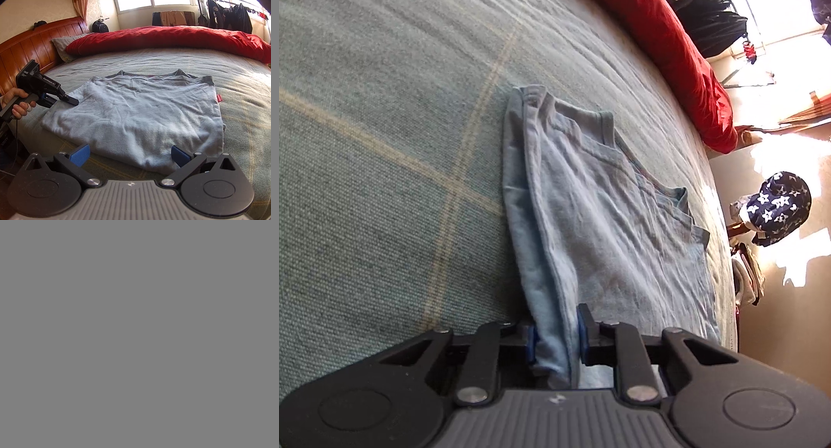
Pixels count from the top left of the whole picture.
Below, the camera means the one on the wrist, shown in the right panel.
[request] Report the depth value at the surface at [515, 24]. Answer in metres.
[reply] Maybe 0.222 m.
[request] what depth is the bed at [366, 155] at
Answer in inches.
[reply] About 3.9 in.
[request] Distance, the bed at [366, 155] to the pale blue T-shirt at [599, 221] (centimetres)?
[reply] approx 15.1 cm
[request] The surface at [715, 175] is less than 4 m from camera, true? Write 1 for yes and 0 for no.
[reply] 1
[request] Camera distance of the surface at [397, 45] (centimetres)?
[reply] 12.0 cm or so.
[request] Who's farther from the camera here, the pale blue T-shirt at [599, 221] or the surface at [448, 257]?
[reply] The pale blue T-shirt at [599, 221] is more distant.
